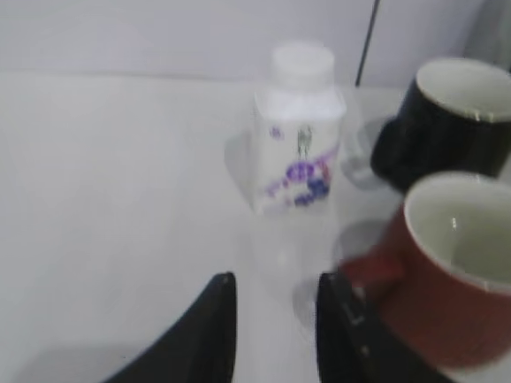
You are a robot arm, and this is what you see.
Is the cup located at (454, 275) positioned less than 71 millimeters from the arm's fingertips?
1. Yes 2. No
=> 2
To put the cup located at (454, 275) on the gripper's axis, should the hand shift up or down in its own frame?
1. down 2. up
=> 1
